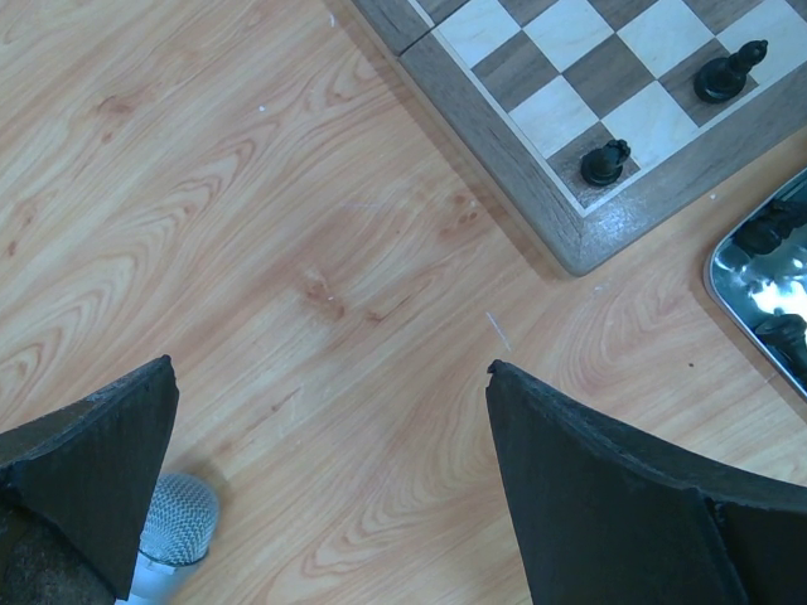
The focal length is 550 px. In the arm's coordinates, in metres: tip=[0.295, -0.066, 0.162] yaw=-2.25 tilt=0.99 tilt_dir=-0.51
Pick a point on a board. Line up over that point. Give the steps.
Board: at (551, 76)
Where the gripper would land: (402, 362)
Offset right in the picture ≈ 0.076 m
Offset up in the picture ≈ 0.138 m
Picture right, in the arm's axes = (cos(yaw), sin(yaw)) = (cos(-2.25), sin(-2.25)) = (-0.628, -0.778)
Picture up, in the arm's axes = (-sin(yaw), cos(yaw)) = (0.778, -0.628)
Move = offset right · picture right + offset up · picture up = 0.076 · (-0.628, -0.778) + 0.138 · (0.778, -0.628) = (0.060, -0.146) m
New position = tip + move = (0.295, -0.066) + (0.060, -0.146) = (0.355, -0.212) m
Length of the move = √(0.060² + (-0.146)²) = 0.158 m
Lined up before moving (within 0.02 m)? 0.158 ≥ 0.02, so no
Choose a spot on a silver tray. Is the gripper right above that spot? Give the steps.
Silver tray: at (800, 280)
Where the gripper would land: (402, 362)
Offset right in the picture ≈ 0.187 m
Offset up in the picture ≈ 0.041 m
Picture right, in the arm's axes = (cos(yaw), sin(yaw)) = (cos(-2.25), sin(-2.25)) = (-0.628, -0.778)
Picture up, in the arm's axes = (-sin(yaw), cos(yaw)) = (0.778, -0.628)
Move = offset right · picture right + offset up · picture up = 0.187 · (-0.628, -0.778) + 0.041 · (0.778, -0.628) = (-0.086, -0.171) m
New position = tip + move = (0.295, -0.066) + (-0.086, -0.171) = (0.209, -0.237) m
Length of the move = √((-0.086)² + (-0.171)²) = 0.191 m
Lined up (within 0.02 m)? 0.191 ≥ 0.02, so no
